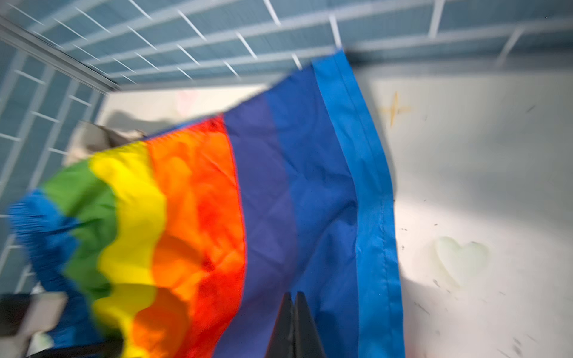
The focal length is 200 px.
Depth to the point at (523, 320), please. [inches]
5.7 in

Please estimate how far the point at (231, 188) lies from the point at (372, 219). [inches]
6.5 in

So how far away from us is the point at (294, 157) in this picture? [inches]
9.4 in

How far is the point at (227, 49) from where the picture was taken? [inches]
11.5 in

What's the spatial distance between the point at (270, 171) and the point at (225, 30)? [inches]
7.3 in

